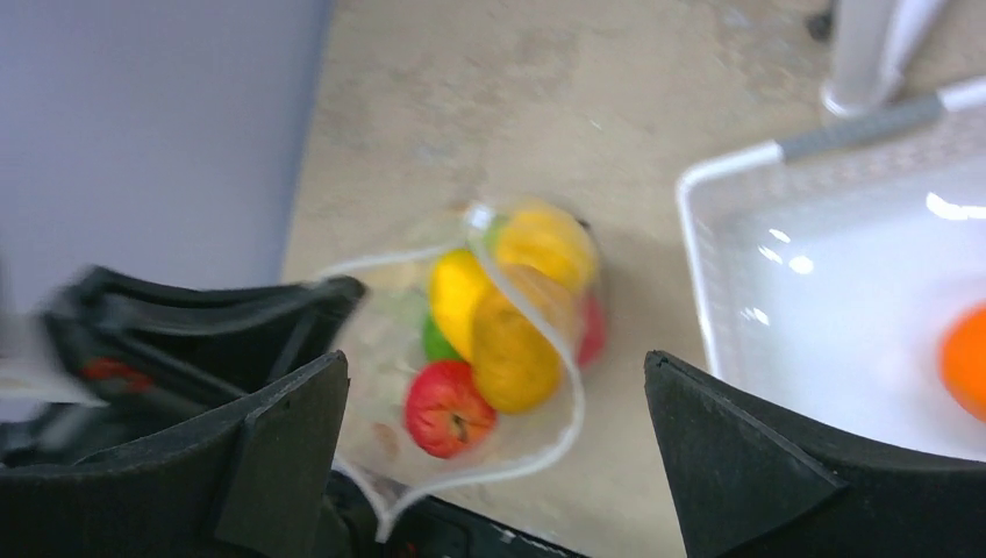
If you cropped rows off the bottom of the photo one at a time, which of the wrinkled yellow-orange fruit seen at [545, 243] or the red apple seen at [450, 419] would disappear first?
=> the red apple
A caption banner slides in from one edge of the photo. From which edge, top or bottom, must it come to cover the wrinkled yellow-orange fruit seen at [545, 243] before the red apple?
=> top
